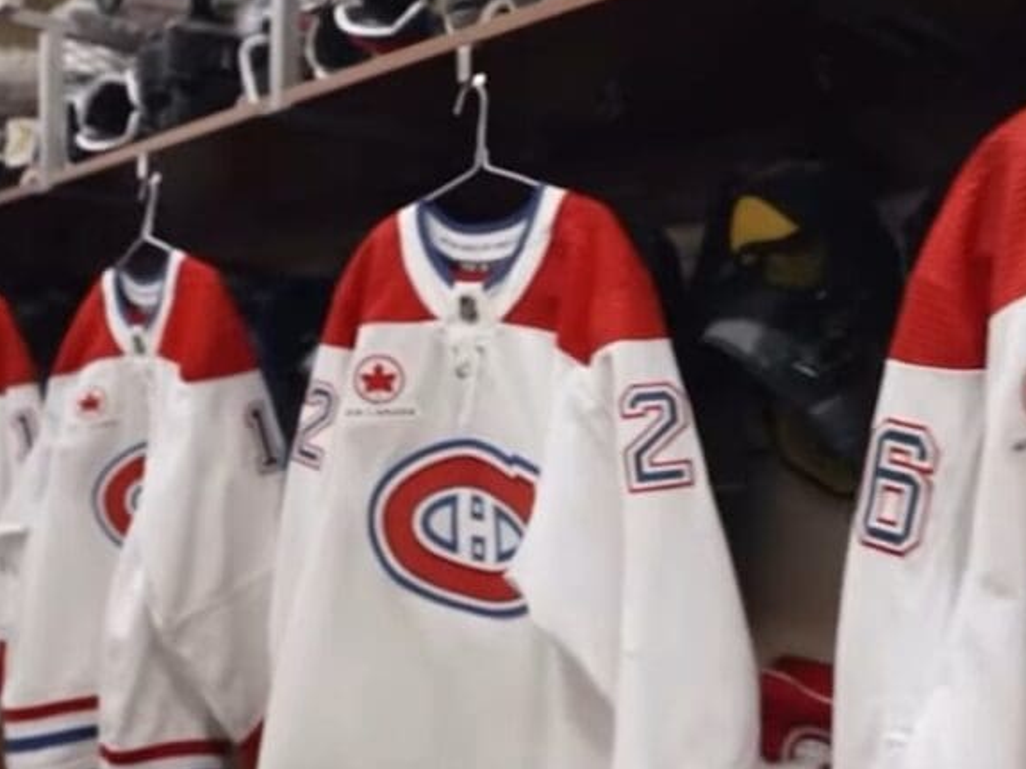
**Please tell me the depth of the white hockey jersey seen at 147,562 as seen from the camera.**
Approximately 207.2cm.

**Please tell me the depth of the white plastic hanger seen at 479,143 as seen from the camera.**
Approximately 197.1cm.

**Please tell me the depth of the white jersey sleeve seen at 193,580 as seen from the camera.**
Approximately 208.3cm.

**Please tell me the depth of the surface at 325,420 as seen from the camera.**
Approximately 195.2cm.

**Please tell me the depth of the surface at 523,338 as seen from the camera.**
Approximately 184.9cm.

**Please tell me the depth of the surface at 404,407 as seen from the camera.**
Approximately 190.5cm.

